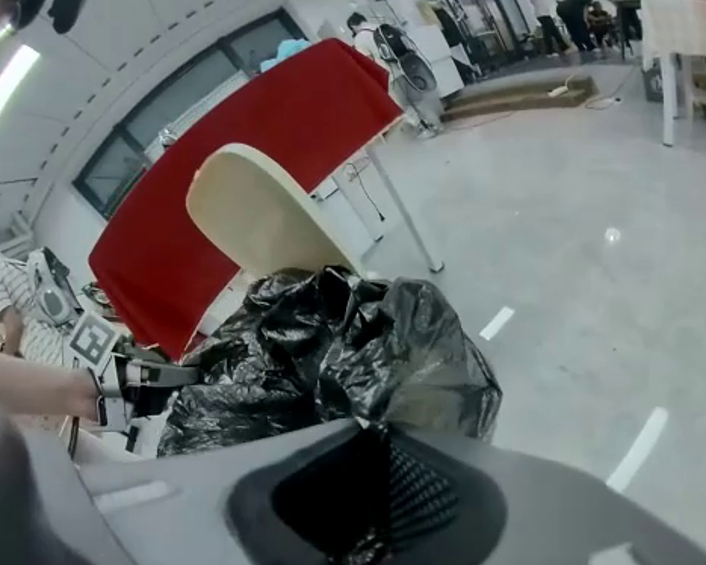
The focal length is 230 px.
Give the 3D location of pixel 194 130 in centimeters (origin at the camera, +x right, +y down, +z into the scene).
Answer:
(-34.1, -33.3, 40.4)

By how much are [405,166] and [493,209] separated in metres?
1.32

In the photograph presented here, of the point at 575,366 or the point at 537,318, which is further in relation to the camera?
the point at 537,318

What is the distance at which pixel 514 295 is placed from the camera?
0.59 metres

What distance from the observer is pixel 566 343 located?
412 mm

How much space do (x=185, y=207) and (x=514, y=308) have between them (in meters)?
0.87

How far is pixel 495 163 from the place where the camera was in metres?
1.19

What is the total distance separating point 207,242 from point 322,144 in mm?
343

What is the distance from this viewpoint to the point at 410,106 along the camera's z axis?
2568 millimetres

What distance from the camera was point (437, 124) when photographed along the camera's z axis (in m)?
2.58

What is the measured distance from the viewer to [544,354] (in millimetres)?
432

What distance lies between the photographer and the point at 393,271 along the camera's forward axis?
3.363 ft

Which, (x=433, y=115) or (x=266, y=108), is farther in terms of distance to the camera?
(x=433, y=115)

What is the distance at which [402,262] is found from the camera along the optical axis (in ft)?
3.37

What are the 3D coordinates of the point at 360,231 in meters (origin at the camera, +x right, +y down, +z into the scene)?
(0.042, -0.289, 1.299)

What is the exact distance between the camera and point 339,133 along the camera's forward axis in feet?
1.63

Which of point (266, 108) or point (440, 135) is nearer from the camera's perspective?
point (266, 108)

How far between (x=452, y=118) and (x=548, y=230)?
2.76 meters

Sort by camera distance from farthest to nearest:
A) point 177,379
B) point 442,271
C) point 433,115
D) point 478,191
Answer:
point 433,115 > point 478,191 > point 442,271 > point 177,379

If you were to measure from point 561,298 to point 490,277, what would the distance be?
235mm

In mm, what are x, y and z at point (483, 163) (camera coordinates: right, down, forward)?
(809, -779, 1271)

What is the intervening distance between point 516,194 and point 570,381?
873mm

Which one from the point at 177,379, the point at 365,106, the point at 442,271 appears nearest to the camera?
the point at 177,379
